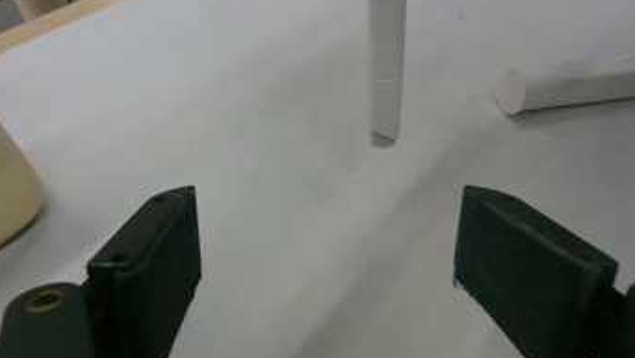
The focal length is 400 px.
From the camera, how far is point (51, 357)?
5.0 centimetres

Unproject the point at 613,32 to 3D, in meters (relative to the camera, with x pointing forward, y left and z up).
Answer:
(0.299, -0.211, 0.104)

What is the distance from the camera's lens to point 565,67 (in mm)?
228

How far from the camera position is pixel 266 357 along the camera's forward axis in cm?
14.8

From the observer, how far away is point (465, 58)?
0.932 ft

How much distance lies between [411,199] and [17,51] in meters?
0.336

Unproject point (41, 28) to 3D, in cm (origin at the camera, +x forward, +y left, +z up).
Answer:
(38.6, 27.5, 15.0)

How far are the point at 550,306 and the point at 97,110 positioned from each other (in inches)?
10.65

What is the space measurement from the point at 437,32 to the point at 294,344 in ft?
0.836

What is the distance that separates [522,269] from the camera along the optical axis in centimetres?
8.0

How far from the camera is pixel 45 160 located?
225mm

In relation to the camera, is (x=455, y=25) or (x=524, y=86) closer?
(x=524, y=86)

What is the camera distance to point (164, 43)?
31.5cm

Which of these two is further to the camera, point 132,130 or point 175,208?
point 132,130

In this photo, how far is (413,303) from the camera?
0.162 m

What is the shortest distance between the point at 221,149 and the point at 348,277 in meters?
0.106

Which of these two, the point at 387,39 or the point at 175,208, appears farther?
the point at 387,39

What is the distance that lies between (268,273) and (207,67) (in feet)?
0.585

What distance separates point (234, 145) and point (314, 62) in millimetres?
98

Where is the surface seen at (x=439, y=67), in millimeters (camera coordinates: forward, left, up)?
(277, -82, 75)

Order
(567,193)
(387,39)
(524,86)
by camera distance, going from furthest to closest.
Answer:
1. (524,86)
2. (567,193)
3. (387,39)

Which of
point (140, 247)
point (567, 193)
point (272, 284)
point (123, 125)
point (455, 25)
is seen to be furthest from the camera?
point (455, 25)

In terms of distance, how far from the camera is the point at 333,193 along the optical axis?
20.3 centimetres
